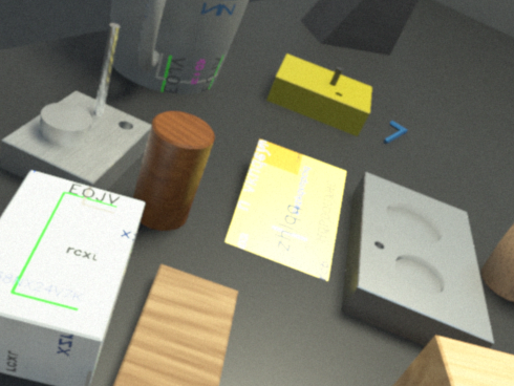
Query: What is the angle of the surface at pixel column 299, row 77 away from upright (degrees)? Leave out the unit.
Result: 90
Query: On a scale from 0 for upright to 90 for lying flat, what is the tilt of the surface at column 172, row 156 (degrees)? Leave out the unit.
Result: 0
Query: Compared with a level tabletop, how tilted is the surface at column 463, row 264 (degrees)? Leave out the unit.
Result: 0
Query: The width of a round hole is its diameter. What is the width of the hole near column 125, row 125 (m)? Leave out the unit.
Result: 0.009
